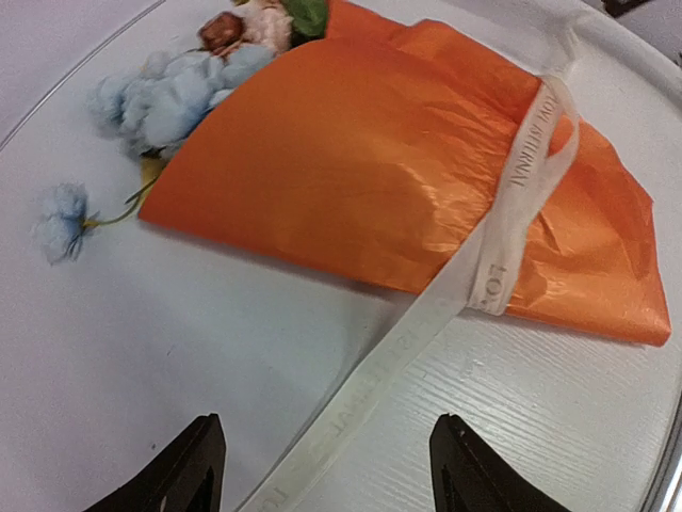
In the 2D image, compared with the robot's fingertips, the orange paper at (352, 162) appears higher.
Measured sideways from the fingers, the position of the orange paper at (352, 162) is 10 mm to the right.
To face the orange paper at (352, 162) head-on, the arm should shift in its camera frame up.
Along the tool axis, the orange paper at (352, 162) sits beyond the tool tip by 127 mm.
